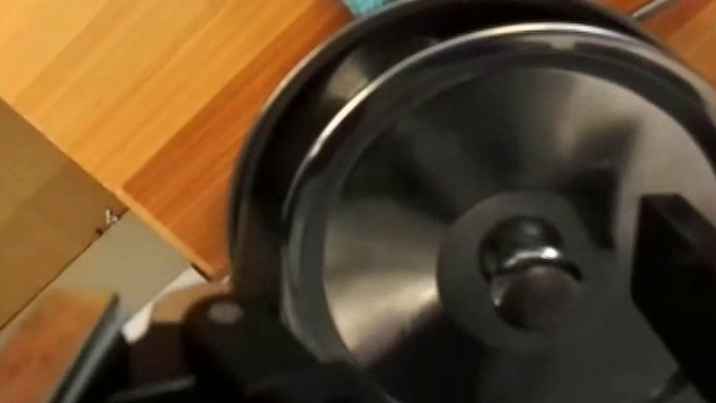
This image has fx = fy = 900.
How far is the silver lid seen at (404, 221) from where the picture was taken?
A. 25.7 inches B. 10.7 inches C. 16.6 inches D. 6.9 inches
D
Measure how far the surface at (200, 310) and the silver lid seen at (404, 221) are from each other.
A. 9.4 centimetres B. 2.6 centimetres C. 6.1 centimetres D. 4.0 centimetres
C
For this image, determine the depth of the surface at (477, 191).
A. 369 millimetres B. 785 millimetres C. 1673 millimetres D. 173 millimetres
D
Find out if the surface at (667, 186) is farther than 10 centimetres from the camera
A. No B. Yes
B
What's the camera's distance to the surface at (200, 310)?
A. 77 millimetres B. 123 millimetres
B
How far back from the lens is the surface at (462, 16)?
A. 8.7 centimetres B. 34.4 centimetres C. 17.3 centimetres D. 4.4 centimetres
C
